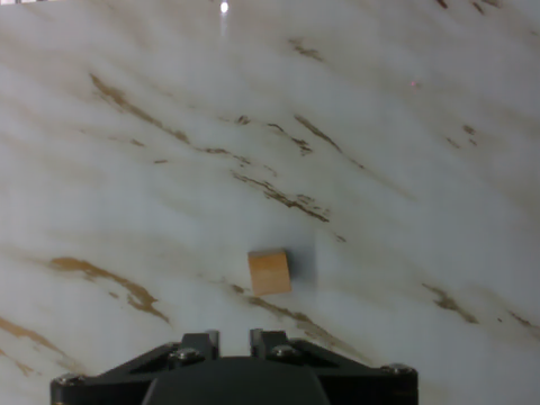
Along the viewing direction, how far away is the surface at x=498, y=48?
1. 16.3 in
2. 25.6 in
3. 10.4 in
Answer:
1.
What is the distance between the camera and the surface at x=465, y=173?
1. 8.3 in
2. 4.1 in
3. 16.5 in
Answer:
3.
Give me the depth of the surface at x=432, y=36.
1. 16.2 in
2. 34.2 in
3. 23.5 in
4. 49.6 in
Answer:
1.
